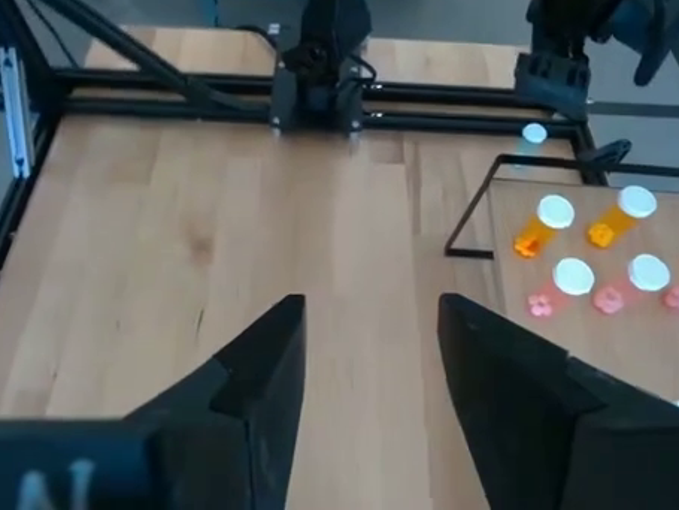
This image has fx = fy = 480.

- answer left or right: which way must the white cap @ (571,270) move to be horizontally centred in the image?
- left
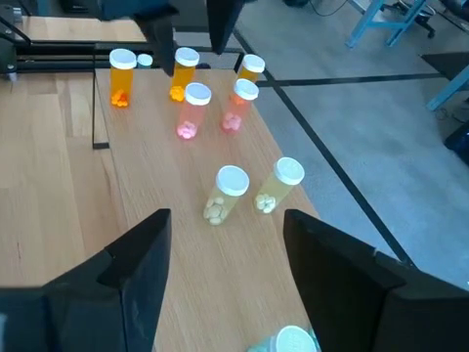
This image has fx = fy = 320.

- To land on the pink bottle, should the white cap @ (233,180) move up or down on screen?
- up
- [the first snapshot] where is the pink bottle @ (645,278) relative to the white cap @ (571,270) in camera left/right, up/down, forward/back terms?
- right 52 mm, then down 5 mm, then back 1 mm
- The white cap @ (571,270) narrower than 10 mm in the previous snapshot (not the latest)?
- no
